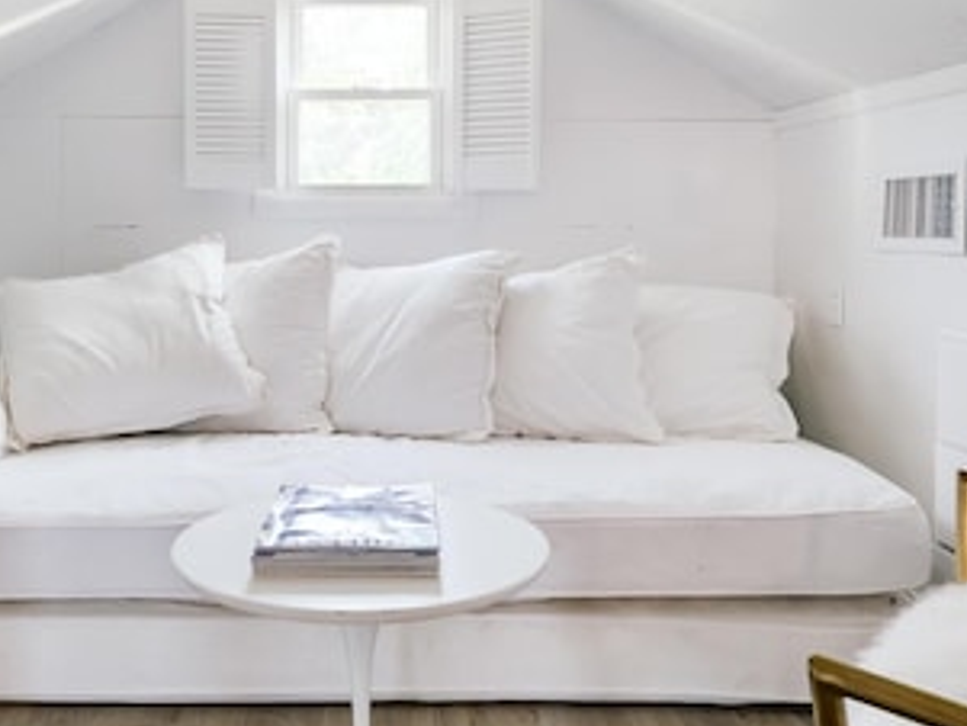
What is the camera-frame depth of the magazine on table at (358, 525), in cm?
176.3
